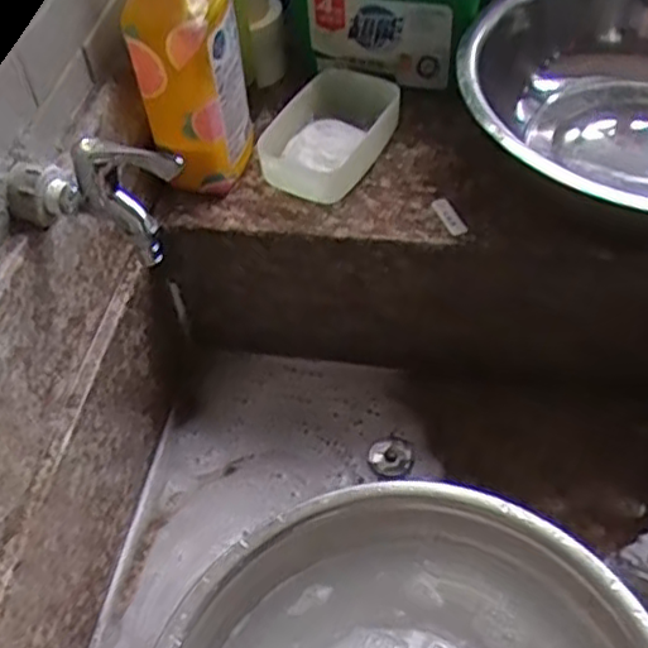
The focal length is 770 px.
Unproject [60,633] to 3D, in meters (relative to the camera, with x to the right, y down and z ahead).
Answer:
(-0.203, 0.238, 0.610)

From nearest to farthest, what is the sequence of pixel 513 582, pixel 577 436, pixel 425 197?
pixel 513 582
pixel 425 197
pixel 577 436

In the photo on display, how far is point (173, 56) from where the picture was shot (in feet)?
1.932

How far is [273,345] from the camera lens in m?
0.809

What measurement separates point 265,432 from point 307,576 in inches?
7.14

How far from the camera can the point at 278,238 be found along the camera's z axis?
26.59 inches

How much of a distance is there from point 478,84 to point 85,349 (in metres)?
0.376

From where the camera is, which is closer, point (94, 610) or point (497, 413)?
point (94, 610)

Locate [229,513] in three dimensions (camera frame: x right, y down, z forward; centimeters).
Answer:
(-8.8, 17.7, 73.3)

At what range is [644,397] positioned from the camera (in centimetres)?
72.1

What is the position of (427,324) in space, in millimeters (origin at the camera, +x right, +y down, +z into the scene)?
(98, 0, 732)

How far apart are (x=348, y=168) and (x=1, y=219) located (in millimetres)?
291

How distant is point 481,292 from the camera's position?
0.694m

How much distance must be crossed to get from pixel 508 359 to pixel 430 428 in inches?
4.09

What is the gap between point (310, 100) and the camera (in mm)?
721

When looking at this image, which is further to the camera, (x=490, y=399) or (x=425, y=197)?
(x=490, y=399)

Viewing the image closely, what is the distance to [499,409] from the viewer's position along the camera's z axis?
0.763 metres

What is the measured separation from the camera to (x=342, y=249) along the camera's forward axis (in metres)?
0.674

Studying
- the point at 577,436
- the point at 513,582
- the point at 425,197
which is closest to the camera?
the point at 513,582

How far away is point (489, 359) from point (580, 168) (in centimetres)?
21.2

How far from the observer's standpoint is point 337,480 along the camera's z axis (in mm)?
744

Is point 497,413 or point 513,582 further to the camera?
point 497,413

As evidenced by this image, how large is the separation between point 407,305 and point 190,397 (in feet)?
0.810
